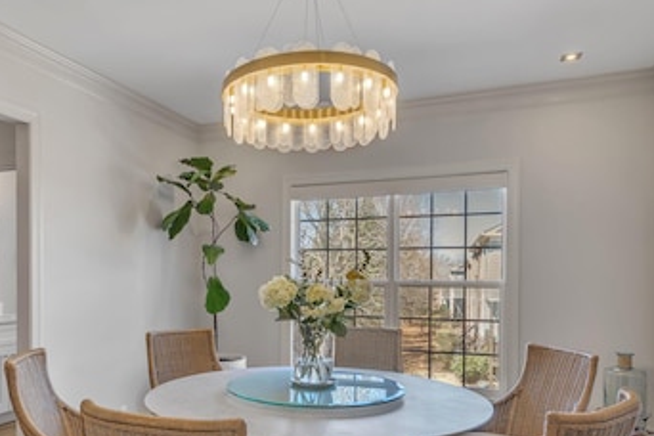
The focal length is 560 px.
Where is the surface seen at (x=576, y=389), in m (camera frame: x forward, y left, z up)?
(2.54, -1.10, -0.77)

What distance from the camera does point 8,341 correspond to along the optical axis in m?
4.58

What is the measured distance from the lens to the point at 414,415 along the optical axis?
6.54 feet

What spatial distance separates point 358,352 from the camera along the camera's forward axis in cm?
340

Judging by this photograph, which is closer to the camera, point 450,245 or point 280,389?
point 280,389

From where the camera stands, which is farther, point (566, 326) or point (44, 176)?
point (566, 326)

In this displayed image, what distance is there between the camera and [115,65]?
382 cm

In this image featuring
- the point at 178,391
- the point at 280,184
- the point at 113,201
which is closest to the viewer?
the point at 178,391

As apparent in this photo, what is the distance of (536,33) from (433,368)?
250 centimetres

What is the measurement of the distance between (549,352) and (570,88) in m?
2.32

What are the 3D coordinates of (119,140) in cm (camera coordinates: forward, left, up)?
(423, 159, 58)

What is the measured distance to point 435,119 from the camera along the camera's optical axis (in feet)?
15.4

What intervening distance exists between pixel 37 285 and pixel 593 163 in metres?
3.90

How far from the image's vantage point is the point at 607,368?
4071 mm

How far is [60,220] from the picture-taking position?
355 cm

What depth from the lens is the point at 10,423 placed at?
14.8ft

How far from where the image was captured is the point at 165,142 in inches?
190

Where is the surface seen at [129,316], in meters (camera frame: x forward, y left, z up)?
(4.19, 1.56, -0.78)

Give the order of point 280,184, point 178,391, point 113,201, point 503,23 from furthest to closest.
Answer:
point 280,184 > point 113,201 > point 503,23 > point 178,391

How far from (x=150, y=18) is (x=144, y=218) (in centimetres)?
180

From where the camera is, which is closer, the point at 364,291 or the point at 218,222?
the point at 364,291

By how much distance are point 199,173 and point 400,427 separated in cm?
353

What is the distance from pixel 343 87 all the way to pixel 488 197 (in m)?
2.48
